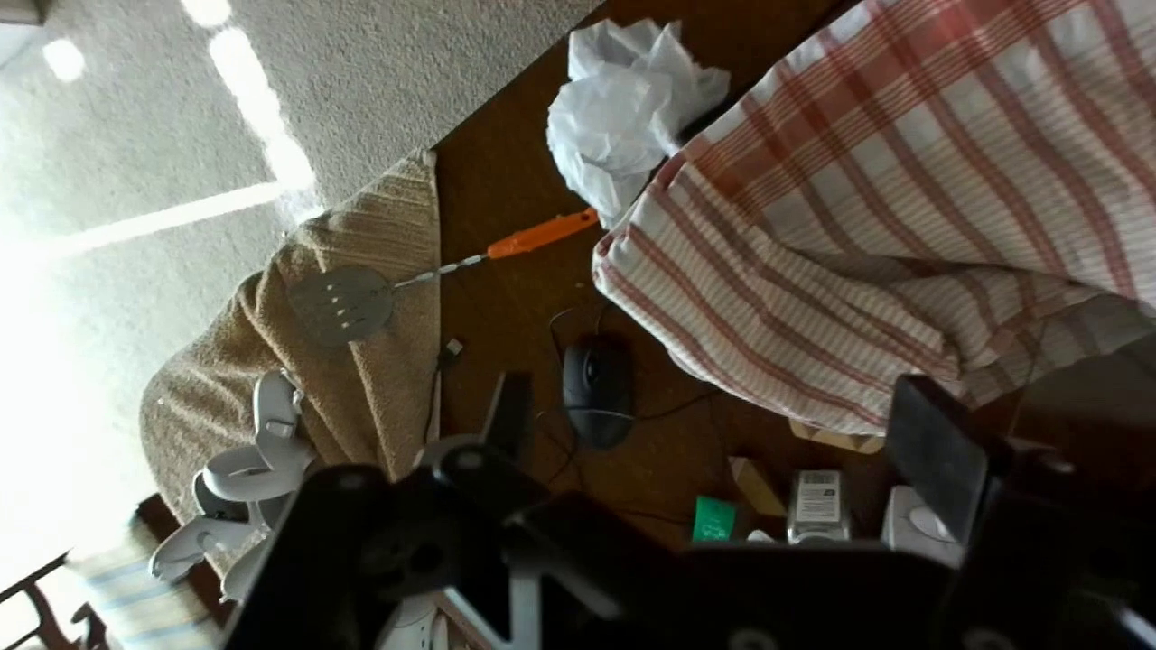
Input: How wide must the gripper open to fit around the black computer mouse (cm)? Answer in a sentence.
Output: It measures about 5.9 centimetres.
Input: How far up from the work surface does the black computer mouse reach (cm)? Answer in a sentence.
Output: I'd say 3.9 centimetres.
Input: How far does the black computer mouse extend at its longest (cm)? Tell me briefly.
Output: 10.1 centimetres end to end.
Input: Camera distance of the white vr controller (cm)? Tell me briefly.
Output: Around 67.5 centimetres.
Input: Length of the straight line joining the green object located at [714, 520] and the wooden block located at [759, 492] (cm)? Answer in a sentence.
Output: I get 4.7 centimetres.
